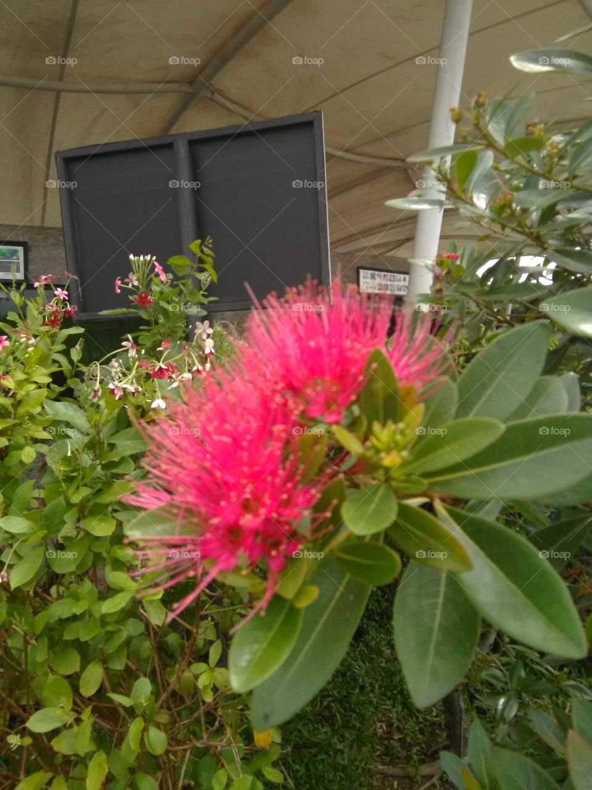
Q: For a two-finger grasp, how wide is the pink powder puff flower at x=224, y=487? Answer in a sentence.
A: The pink powder puff flower at x=224, y=487 measures 8.0 cm across.
